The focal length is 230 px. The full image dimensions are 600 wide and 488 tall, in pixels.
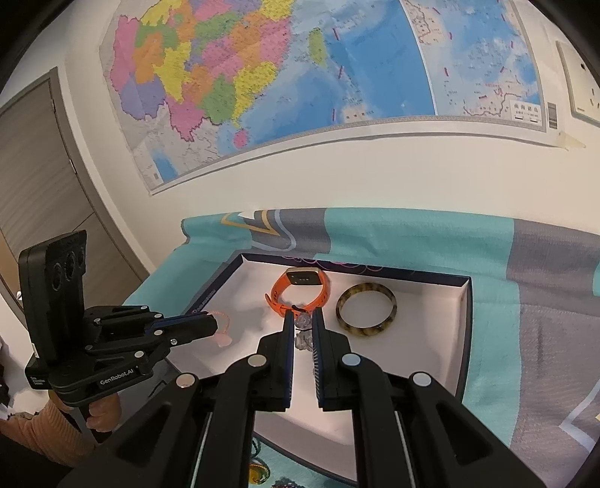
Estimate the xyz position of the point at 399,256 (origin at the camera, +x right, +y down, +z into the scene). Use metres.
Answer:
(0.127, -0.004, 0.279)

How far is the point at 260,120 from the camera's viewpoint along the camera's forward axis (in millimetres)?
279

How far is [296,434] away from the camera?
14.7cm

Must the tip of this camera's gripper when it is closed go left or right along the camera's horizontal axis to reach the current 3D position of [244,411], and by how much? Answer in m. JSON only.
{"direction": "left", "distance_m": 0.017}

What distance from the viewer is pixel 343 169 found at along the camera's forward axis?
274mm

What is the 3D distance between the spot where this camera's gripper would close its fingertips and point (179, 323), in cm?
10.0

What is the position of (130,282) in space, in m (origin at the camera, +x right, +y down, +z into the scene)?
(-1.081, 0.141, 1.158)

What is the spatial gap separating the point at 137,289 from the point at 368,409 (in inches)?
21.35

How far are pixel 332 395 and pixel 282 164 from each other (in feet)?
1.027

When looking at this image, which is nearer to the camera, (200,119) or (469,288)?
(469,288)

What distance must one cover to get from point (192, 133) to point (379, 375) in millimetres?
464

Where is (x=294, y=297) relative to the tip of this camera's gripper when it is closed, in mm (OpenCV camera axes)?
(-9, 8, 139)

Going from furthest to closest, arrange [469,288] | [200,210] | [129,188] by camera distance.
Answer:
[129,188] → [200,210] → [469,288]

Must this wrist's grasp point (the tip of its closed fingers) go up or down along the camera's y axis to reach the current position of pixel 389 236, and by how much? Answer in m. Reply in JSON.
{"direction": "up", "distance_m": 0.066}

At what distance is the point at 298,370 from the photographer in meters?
0.194

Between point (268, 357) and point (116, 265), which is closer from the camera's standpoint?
point (268, 357)

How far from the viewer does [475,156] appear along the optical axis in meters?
0.173

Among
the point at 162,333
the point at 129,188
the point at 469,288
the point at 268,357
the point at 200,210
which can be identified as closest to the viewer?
the point at 268,357

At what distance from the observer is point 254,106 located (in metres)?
0.265

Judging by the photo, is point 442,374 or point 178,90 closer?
point 442,374

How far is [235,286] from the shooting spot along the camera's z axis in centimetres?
31.2

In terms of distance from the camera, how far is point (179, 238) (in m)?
0.708

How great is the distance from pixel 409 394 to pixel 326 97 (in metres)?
0.280

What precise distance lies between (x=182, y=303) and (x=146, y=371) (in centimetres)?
24.4

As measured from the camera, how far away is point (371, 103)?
19.9 centimetres

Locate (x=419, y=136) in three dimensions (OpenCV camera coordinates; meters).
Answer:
(0.127, -0.132, 0.198)

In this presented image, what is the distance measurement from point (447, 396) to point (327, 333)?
58 millimetres
